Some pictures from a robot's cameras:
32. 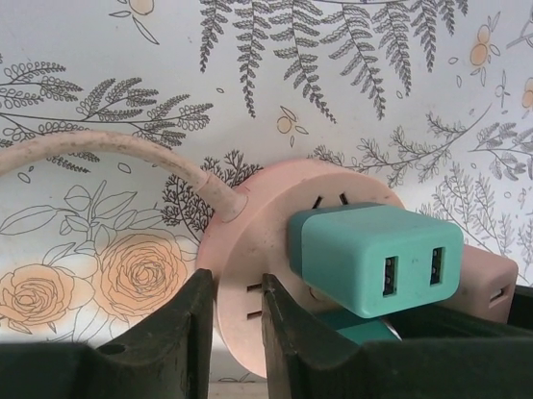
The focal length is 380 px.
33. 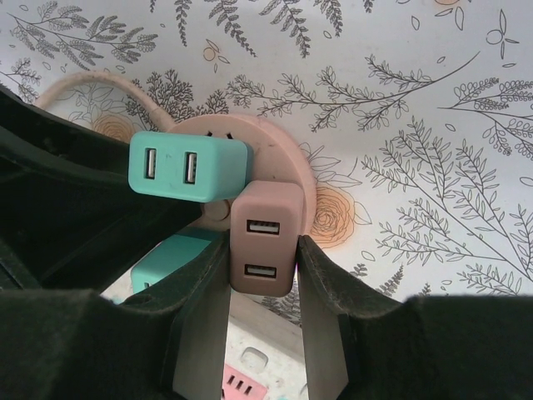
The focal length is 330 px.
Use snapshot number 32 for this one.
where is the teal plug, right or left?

Right

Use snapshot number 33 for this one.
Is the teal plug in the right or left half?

Left

